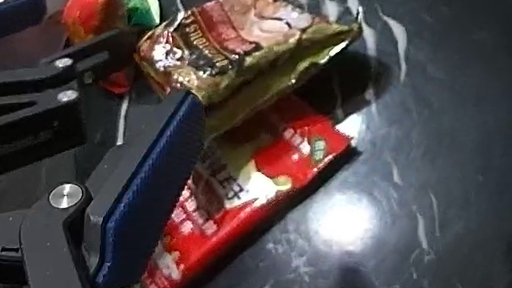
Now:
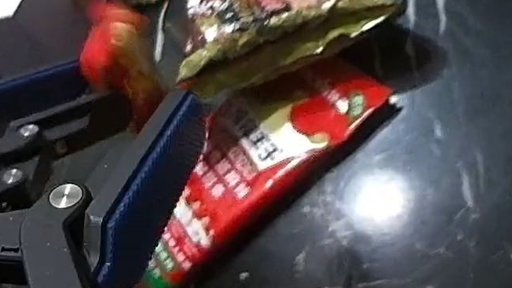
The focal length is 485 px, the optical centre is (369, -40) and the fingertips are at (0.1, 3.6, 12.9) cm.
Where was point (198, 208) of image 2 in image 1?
[169, 243]
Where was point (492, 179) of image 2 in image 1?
[447, 221]
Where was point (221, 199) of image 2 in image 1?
[190, 235]
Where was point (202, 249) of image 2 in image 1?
[173, 282]
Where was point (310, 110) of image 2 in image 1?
[274, 153]
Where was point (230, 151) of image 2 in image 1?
[199, 190]
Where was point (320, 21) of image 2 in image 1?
[288, 55]
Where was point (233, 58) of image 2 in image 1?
[218, 101]
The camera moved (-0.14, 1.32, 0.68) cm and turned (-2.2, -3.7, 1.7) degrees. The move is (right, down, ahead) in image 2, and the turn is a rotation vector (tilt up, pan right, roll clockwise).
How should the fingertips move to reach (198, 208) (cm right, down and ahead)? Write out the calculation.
Match in image 1: (169, 243)
Lens distortion: too large to triangulate
Estimated depth ~ 15.9 cm
Right of the camera ~ -6.5 cm
Down from the camera ~ 9.5 cm
Offset = (right, down, depth) - fingertips = (-6.5, 9.5, 15.9) - (0.1, 3.6, 12.9) = (-6.6, 5.9, 3.0) cm
If I closed now, would that point be between the fingertips? no
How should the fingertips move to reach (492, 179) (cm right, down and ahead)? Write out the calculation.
Match in image 1: (447, 221)
Lens distortion: too large to triangulate
Estimated depth ~ 15.4 cm
Right of the camera ~ 4.3 cm
Down from the camera ~ 7.7 cm
Offset = (right, down, depth) - fingertips = (4.3, 7.7, 15.4) - (0.1, 3.6, 12.9) = (4.2, 4.1, 2.5) cm
If I closed now, would that point be between the fingertips? no
